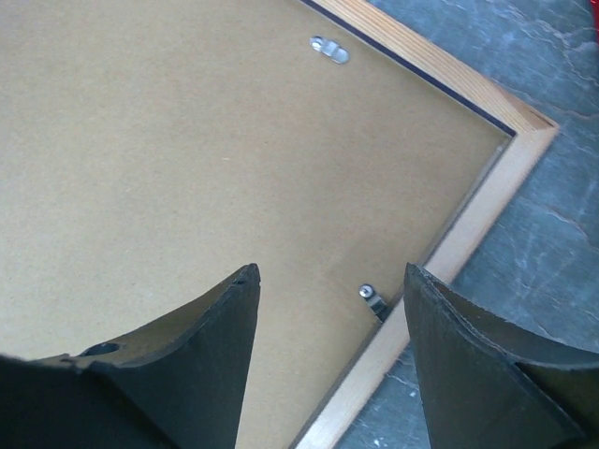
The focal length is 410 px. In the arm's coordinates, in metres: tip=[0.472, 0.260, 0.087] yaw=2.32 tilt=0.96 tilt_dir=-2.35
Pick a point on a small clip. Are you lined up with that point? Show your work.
Small clip: pixel (371, 296)
Spot straight below the gripper: (338, 267)
Error right in the image ≈ 0.016 m
Error up in the image ≈ -0.015 m
Image right, in the arm's axes = (cos(yaw), sin(yaw)) = (cos(2.32), sin(2.32)) = (-0.681, 0.732)
Image up, in the arm's axes = (-sin(yaw), cos(yaw)) = (-0.732, -0.681)
Move = error right × image right + error up × image up = 0.016 × (-0.681, 0.732) + (-0.015) × (-0.732, -0.681) = (0.000, 0.022) m
Goal = tip + move = (0.472, 0.260) + (0.000, 0.022) = (0.472, 0.282) m
Length of the move = √(0.000² + 0.022²) = 0.022 m
Lined up (within 0.02 m)? 0.022 ≥ 0.02, so no
